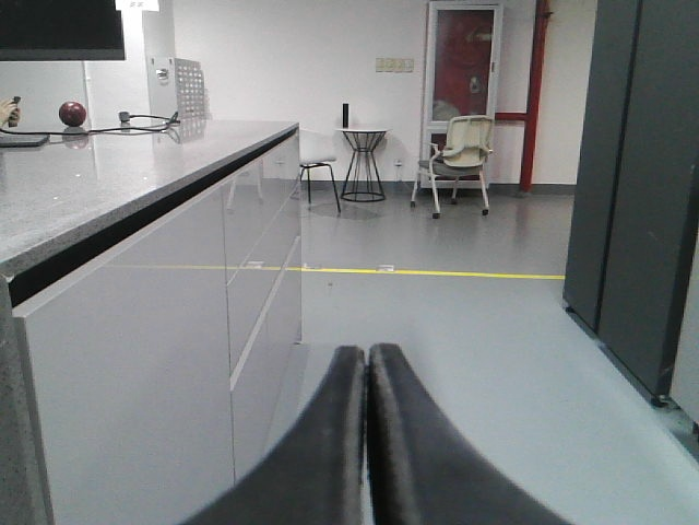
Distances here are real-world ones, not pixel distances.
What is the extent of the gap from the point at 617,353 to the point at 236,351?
66.59 inches

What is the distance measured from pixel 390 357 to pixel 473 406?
1.89m

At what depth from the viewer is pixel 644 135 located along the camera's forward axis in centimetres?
194.7

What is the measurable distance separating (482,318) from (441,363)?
1.719 feet

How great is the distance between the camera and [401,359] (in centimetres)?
10.6

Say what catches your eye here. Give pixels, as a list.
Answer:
- small table (367, 152)
- stone counter (109, 175)

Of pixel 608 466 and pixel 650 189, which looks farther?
pixel 650 189

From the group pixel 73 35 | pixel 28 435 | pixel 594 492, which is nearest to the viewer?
pixel 28 435

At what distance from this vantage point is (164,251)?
0.69 meters

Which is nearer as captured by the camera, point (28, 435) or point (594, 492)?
point (28, 435)

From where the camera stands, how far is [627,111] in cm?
207.2

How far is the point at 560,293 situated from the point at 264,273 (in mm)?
2069

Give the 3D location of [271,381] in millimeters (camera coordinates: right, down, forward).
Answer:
(-183, 402, 1525)

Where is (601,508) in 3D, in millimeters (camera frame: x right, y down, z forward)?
(684, 695, 1403)

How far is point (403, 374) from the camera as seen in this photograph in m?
0.10

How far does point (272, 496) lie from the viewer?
0.213 feet

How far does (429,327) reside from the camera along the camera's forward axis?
2.46m

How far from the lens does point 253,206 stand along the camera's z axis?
1.22 meters
